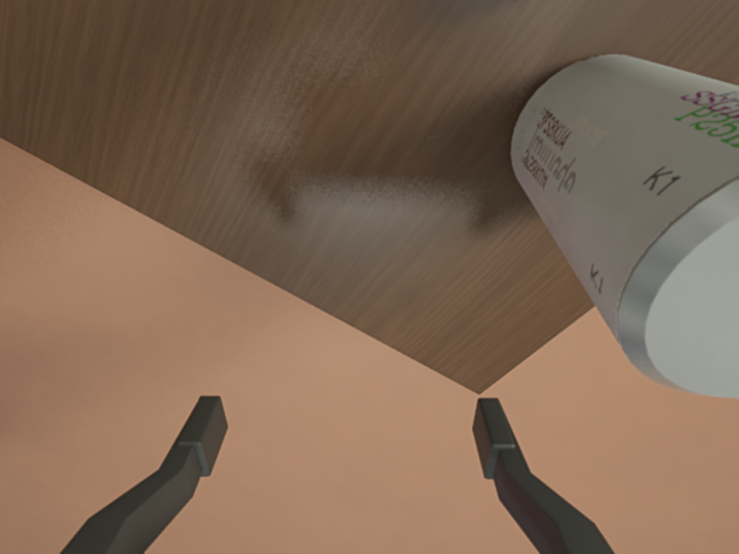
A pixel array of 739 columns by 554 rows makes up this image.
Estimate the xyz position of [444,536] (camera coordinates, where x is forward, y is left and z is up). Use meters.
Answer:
(0.408, -0.074, -0.256)

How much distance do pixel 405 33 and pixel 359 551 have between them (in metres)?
0.477

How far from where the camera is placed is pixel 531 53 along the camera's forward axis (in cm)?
16.8

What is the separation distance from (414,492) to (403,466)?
0.042m

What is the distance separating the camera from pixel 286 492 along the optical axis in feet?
1.252

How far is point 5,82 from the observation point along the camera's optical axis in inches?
7.44

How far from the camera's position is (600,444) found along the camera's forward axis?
1.020 feet

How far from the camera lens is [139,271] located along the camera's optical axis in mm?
247

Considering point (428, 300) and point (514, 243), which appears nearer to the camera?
point (514, 243)

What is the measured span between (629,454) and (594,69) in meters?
0.293

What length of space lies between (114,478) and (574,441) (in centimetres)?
40.6

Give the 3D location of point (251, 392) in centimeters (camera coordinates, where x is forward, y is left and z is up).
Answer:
(30.4, 8.6, -8.5)

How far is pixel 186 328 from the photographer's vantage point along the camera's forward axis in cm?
27.2

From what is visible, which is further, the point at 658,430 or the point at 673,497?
the point at 673,497

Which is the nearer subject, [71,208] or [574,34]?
[574,34]

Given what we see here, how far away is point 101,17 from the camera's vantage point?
0.563ft

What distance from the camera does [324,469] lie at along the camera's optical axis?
35.5 cm

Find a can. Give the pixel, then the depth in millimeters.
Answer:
(645, 208), 89 millimeters
